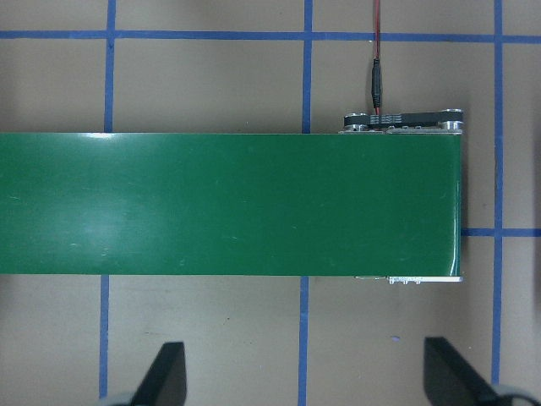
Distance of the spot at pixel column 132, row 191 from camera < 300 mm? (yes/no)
No
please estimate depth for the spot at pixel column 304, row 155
410 mm
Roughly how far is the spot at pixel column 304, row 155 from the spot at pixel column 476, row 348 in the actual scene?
322 mm
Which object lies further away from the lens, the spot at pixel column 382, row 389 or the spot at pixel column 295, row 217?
The spot at pixel column 382, row 389
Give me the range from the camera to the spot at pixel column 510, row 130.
477 mm
